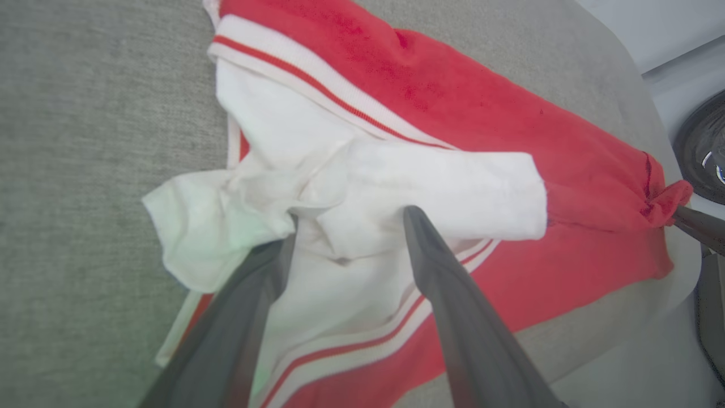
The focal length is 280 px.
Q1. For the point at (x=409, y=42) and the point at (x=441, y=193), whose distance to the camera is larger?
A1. The point at (x=409, y=42)

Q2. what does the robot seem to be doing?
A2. handling or folding cloth

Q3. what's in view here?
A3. Red and white striped-trim fabric, a grey padded surface, the dark gripper fingers, and part of another dark tool at the right edge.

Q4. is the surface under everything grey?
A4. Yes, it's a grey surface.

